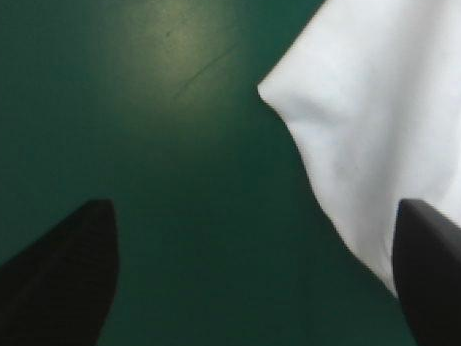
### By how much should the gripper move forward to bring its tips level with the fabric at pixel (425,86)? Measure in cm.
To be level with the fabric at pixel (425,86), the gripper must still advance 4.8cm.

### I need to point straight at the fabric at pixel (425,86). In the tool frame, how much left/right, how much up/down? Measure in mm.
The in-plane displacement from the gripper axis to the fabric at pixel (425,86) amounts to 53mm to the right and 21mm up.

